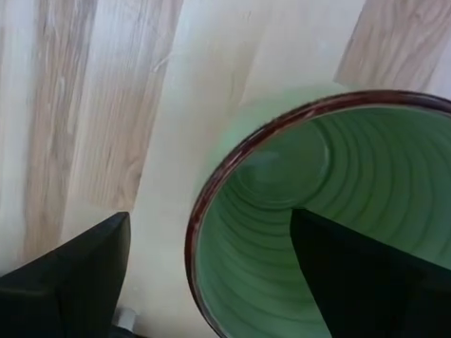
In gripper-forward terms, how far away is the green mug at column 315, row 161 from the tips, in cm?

6.3 cm or so.

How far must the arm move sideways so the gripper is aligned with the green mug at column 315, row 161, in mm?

64 mm to the right, more or less.

